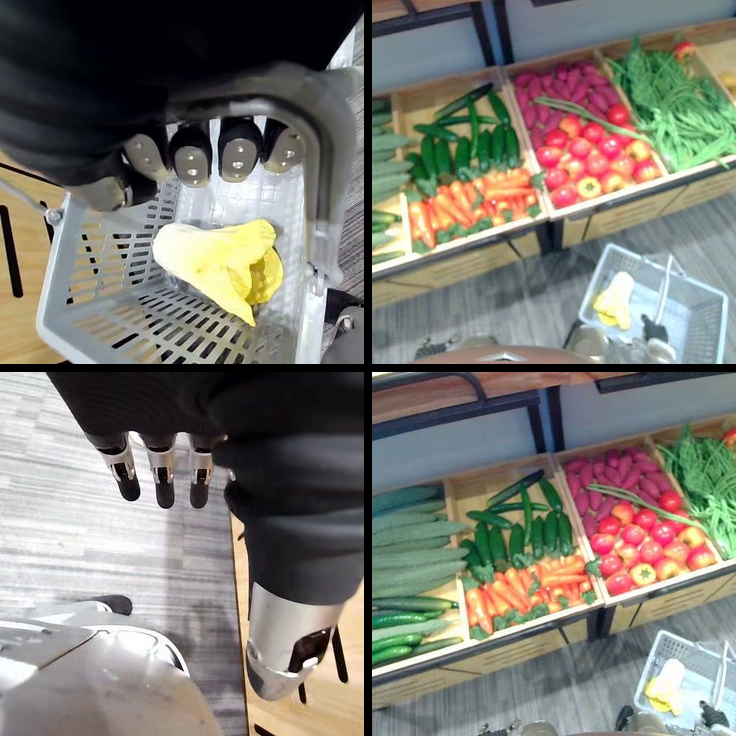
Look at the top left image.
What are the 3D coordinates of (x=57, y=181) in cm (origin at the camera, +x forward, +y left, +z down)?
(7.8, 4.1, 0.0)

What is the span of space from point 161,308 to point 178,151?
0.260 m

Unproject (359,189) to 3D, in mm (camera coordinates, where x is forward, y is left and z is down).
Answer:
(553, -446, 18)

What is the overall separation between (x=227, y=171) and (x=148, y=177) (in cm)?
3.5

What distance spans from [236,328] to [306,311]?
13.8cm

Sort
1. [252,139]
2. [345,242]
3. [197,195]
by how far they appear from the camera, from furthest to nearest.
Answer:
[345,242] > [197,195] > [252,139]

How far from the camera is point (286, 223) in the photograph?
0.301 metres

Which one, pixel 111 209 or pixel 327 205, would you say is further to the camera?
pixel 111 209

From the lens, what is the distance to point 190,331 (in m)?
0.245

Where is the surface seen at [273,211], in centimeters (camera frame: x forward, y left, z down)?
(31.6, -12.9, 4.2)

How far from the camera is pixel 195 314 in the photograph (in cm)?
27.3

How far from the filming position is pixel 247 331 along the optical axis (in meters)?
0.256

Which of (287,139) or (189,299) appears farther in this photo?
(189,299)

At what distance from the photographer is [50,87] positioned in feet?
0.163

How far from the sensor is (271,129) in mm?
81

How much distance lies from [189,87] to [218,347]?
10.57 inches

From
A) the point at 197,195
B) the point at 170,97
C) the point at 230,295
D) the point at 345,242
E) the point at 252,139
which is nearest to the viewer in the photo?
the point at 170,97

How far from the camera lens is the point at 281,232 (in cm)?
30.3

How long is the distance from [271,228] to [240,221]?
4.8 centimetres

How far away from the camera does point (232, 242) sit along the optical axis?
11.44 inches

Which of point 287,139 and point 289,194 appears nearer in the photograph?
point 287,139

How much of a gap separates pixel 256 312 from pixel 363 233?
1.353ft

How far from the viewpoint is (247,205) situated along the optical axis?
332 mm
